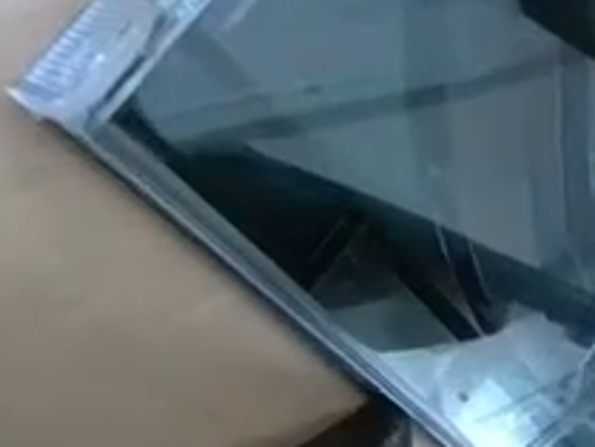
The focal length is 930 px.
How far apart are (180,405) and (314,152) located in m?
0.025

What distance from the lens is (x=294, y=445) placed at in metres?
0.092

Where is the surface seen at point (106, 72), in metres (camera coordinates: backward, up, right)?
(-0.073, 0.011, -0.013)

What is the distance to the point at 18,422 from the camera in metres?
0.075

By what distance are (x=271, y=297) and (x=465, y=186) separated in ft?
0.084

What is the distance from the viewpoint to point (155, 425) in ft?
0.269

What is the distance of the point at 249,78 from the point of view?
80mm

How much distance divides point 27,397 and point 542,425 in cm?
6.7

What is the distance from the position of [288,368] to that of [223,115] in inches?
1.01

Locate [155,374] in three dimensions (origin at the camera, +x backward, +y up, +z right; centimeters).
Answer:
(-8.1, -1.3, -1.2)

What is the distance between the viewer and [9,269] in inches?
2.83

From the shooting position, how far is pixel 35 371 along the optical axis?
75 millimetres

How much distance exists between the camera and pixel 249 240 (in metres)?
0.083

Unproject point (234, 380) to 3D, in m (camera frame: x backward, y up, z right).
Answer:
(-0.086, -0.014, -0.005)

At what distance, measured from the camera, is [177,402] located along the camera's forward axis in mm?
83

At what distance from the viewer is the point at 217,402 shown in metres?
0.085
